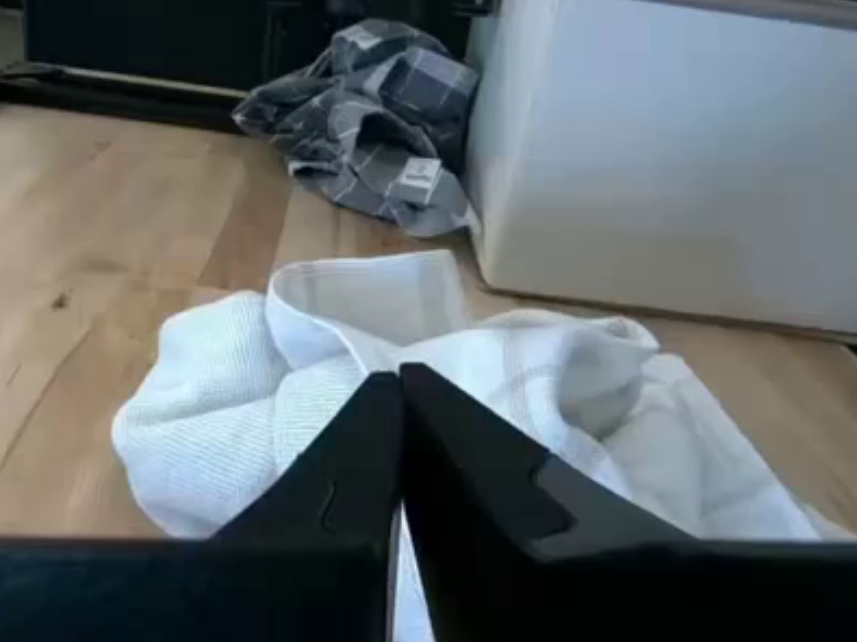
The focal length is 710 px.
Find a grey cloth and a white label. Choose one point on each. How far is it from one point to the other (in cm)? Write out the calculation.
Grey cloth: pixel (363, 113), depth ~ 54.7 cm
White label: pixel (419, 168), depth ~ 53.6 cm
Difference across the image ~ 6.1 cm
Depth difference = 54.7 - 53.6 = 1.1 cm
Total distance = sqrt(difference across the image**2 + depth difference**2) = sqrt(6.1**2 + 1.1**2) = 6.2 cm
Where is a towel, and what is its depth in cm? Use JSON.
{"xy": [272, 354], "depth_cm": 25.9}
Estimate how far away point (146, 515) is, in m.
0.277
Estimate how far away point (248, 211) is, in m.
0.566
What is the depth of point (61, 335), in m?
0.380
